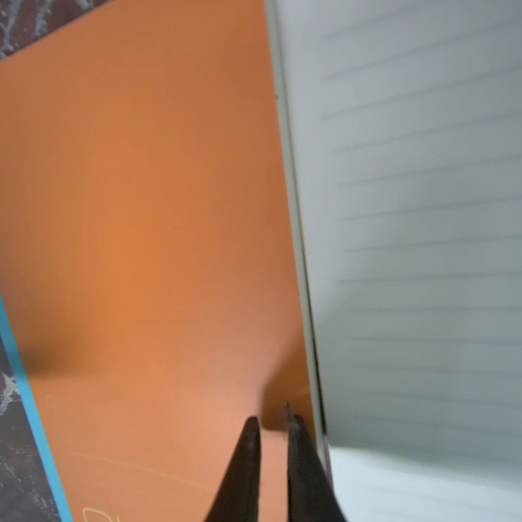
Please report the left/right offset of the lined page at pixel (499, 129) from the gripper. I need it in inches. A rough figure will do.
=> 2in to the right, approximately.
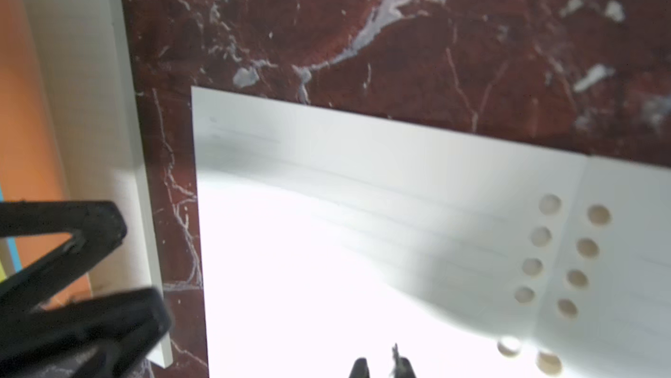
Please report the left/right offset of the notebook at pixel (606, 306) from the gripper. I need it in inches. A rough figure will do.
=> 3in to the right, approximately.
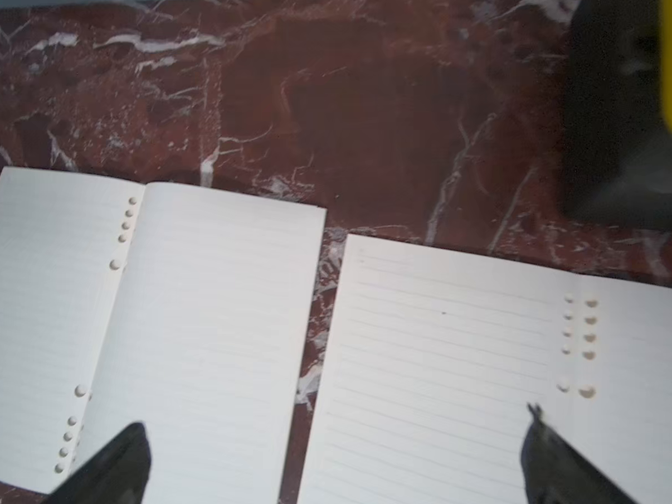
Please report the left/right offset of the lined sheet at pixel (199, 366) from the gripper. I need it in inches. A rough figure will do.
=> 4in to the left, approximately.
